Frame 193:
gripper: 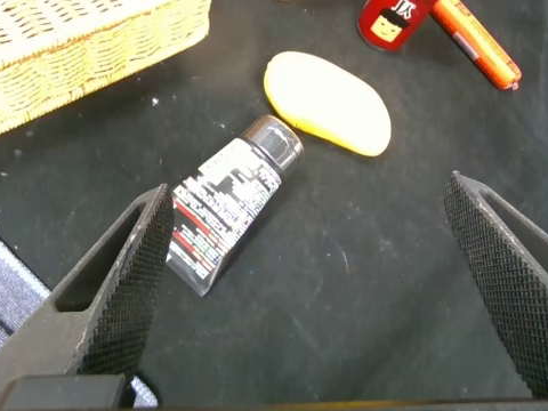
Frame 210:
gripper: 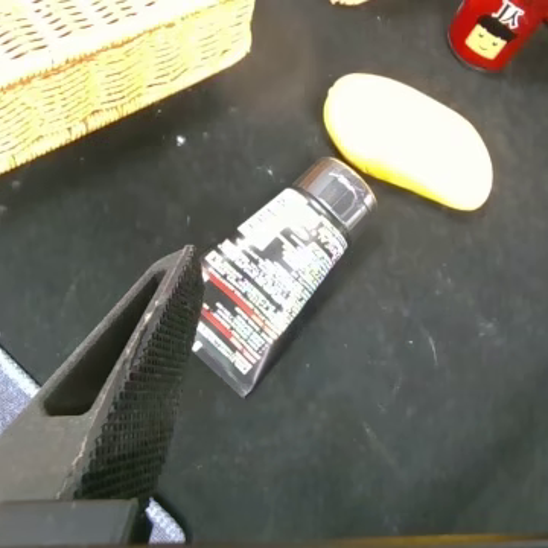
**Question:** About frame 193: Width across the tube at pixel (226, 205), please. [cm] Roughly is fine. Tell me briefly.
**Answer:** roughly 5 cm

